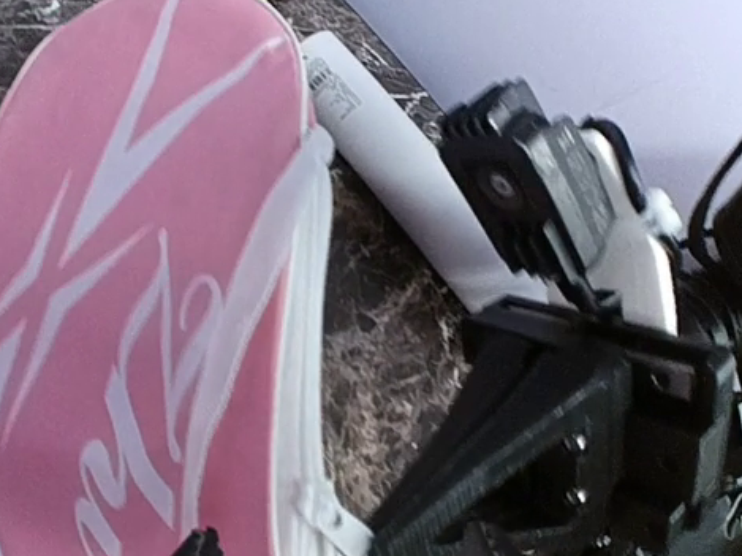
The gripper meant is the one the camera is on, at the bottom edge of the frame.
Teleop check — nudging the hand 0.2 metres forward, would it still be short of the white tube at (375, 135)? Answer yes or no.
yes
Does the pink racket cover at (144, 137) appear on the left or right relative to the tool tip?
left
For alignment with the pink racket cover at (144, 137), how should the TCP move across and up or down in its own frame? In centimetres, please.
7.1 centimetres to the left, 5.4 centimetres up
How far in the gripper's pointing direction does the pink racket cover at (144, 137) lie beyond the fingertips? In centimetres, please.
12.4 centimetres
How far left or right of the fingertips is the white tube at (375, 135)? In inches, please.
1.2 inches to the right
